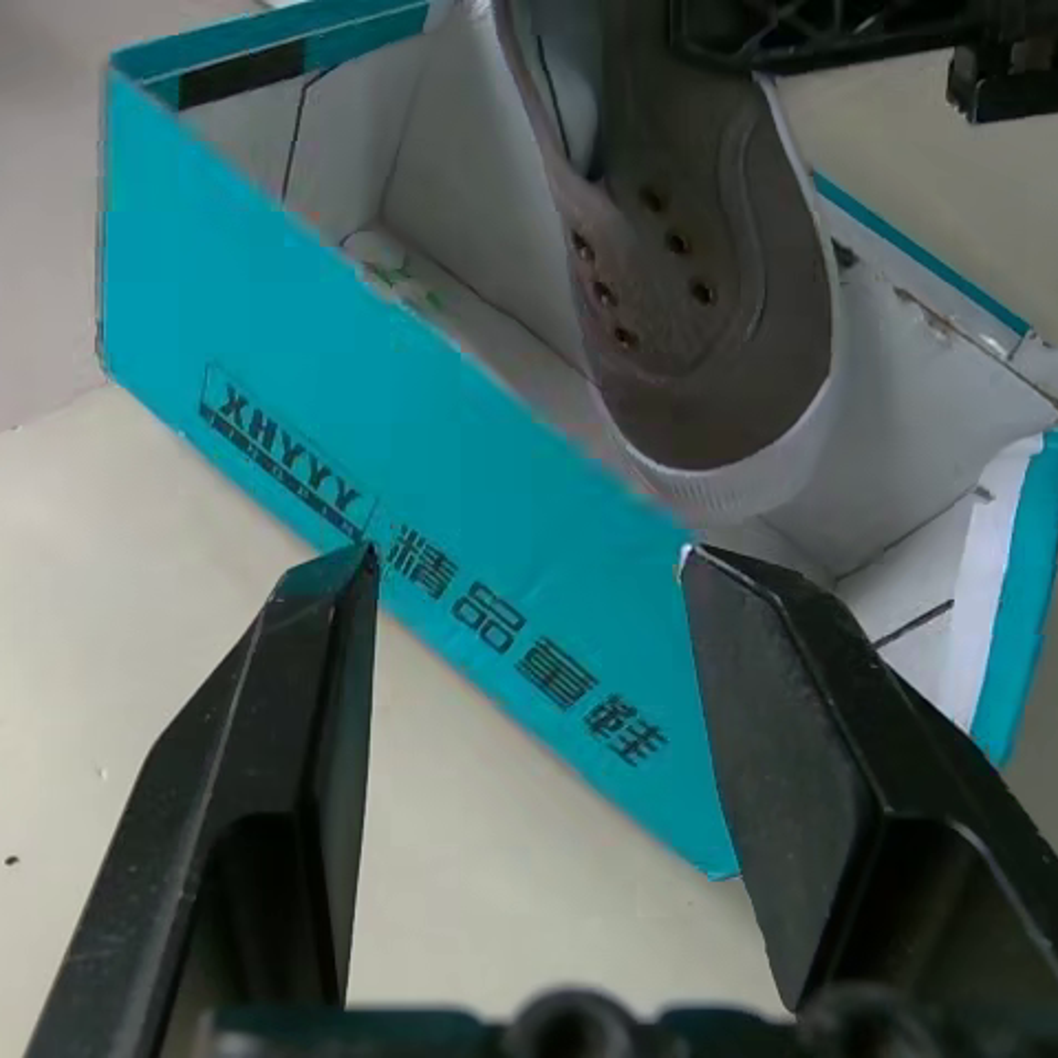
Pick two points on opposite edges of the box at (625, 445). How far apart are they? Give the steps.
Actual span ~ 22.9 cm
Edge pixels: (103, 147), (1029, 676)
Span in the image = sqrt((1029 - 103)**2 + (676 - 147)**2) = 1066 px
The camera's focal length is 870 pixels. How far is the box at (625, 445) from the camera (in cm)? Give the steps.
Distance = focal length * actual span / span in the image = 870 * 22.9 / 1066 = 18.7 cm
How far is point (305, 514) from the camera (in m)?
0.23
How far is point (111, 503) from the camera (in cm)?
23.6
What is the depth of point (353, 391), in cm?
19.1
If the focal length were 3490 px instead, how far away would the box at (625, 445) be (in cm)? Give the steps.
Distance = focal length * actual span / span in the image = 3490 * 22.9 / 1066 = 75.0 cm
